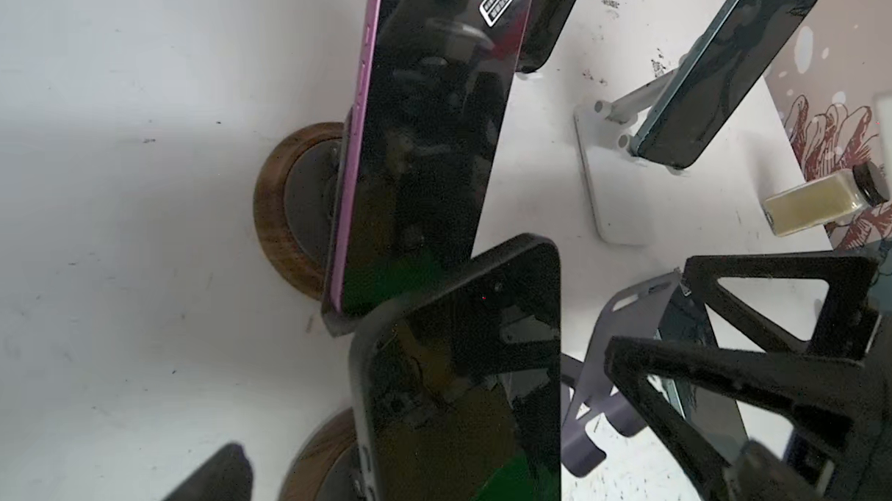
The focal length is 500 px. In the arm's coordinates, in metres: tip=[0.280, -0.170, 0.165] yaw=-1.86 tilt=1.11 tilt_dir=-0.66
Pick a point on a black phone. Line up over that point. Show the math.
Black phone: at (455, 352)
Where the gripper would land: (400, 466)
Error right in the image: about 0.008 m
Error up in the image: about 0.024 m
Image right, in the arm's axes = (cos(yaw), sin(yaw)) = (cos(-1.86), sin(-1.86)) = (-0.285, -0.958)
Image up, in the arm's axes = (-sin(yaw), cos(yaw)) = (0.958, -0.285)
Move = error right * image right + error up * image up = 0.008 * (-0.285, -0.958) + 0.024 * (0.958, -0.285) = (0.021, -0.015) m
Goal = tip + move = (0.280, -0.170) + (0.021, -0.015) = (0.301, -0.185) m
Length of the move = sqrt(0.021^2 + (-0.015)^2) = 0.026 m
Lined up to begin with (within 0.02 m)? 0.026 >= 0.02, so no
